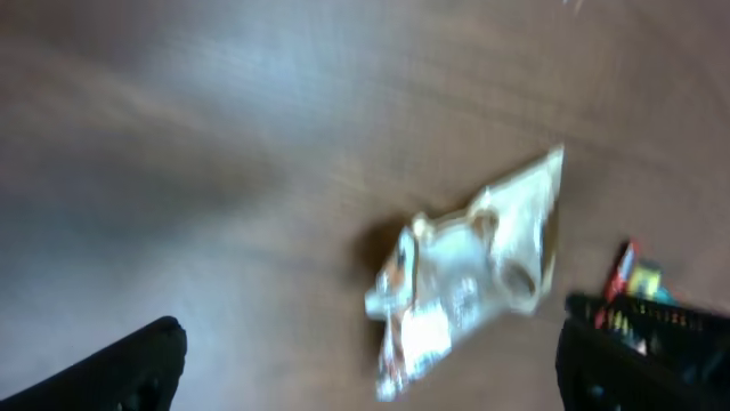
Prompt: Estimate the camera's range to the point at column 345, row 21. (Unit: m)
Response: About 0.212 meters

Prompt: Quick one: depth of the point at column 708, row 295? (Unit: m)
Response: About 0.594 meters

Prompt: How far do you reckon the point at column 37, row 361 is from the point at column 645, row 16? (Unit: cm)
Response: About 50.4 centimeters

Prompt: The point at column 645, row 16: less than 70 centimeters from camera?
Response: Yes

